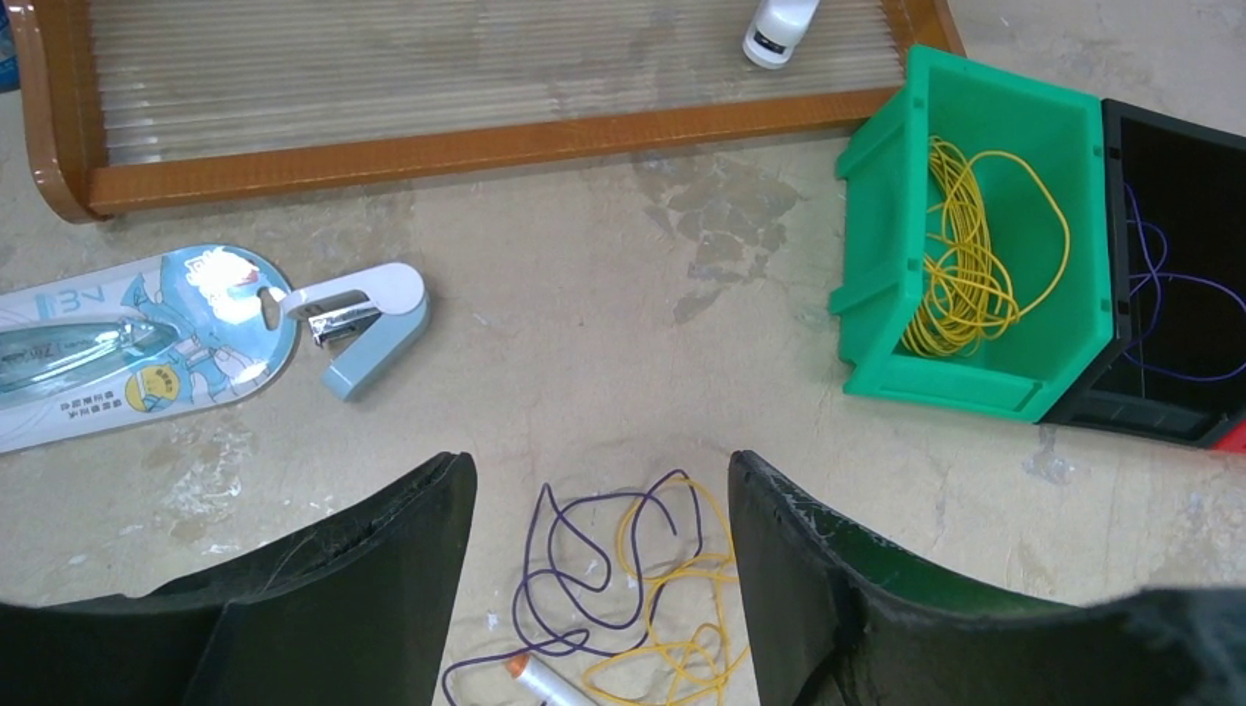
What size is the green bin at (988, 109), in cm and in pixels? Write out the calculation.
Actual size ≈ 18.4 cm
Edge pixels: (966, 409), (984, 67)
Apparent size = √((984 - 966)² + (409 - 67)²) = 342 px
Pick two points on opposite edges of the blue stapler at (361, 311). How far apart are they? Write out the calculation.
Actual size ≈ 4.7 cm
Edge pixels: (341, 277), (391, 363)
Apparent size = √((391 - 341)² + (363 - 277)²) = 99 px
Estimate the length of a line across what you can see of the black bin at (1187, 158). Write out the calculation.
Actual size ≈ 18.1 cm
Edge pixels: (1141, 434), (1200, 126)
Apparent size = √((1200 - 1141)² + (434 - 126)²) = 314 px
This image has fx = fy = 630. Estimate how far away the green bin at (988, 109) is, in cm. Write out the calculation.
Distance from the camera = focal length · actual size / apparent size = 630 · 18.4 / 342 = 33.9 cm
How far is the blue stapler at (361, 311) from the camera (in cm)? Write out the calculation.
Distance from the camera = focal length · actual size / apparent size = 630 · 4.7 / 99 = 29.9 cm
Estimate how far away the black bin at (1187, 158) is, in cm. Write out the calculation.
Distance from the camera = focal length · actual size / apparent size = 630 · 18.1 / 314 = 36.3 cm
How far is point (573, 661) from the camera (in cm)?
31.1
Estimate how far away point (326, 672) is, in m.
0.076
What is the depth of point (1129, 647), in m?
0.036
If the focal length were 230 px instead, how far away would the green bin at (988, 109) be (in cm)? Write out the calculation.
Distance from the camera = focal length · actual size / apparent size = 230 · 18.4 / 342 = 12.4 cm
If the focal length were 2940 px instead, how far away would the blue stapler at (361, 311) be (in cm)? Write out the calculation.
Distance from the camera = focal length · actual size / apparent size = 2940 · 4.7 / 99 = 139.6 cm
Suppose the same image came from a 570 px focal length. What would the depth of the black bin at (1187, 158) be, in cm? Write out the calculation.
Distance from the camera = focal length · actual size / apparent size = 570 · 18.1 / 314 = 32.9 cm
